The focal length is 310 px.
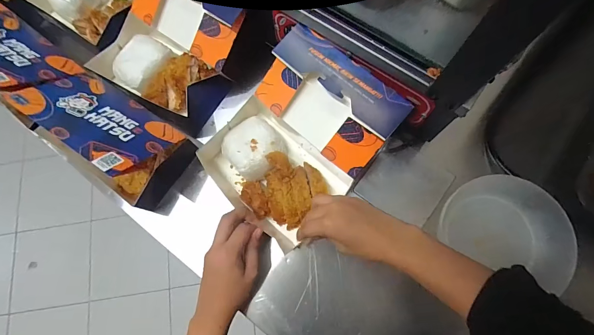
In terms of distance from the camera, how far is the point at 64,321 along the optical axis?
3.773ft

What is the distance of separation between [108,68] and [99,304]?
43.20 inches

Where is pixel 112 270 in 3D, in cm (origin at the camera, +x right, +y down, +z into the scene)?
(-75.3, 41.9, 127.1)

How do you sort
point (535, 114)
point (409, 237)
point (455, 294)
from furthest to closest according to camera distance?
point (535, 114) → point (409, 237) → point (455, 294)

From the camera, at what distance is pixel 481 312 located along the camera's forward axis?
262mm

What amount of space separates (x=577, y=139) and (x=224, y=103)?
55.9 cm

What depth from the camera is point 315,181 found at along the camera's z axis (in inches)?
16.26

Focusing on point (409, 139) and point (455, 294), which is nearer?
point (455, 294)

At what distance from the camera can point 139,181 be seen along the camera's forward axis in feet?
1.381

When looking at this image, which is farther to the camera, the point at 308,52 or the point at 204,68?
the point at 204,68

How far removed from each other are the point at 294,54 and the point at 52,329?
1388 millimetres

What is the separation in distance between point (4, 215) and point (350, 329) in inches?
74.19

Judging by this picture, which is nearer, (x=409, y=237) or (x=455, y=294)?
(x=455, y=294)

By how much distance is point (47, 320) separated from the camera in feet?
3.796

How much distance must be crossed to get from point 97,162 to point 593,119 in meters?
0.681

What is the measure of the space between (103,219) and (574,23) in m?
1.500

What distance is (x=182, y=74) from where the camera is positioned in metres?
0.444

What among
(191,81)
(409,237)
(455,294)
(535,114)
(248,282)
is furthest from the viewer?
(535,114)

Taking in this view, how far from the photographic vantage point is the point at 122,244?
1309 mm

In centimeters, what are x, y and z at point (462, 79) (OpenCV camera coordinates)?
(22.6, -12.0, 42.5)

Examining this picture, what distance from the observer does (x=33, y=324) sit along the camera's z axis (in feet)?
3.795

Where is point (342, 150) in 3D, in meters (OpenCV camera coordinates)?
(0.056, -0.020, 0.377)

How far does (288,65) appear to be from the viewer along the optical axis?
383mm
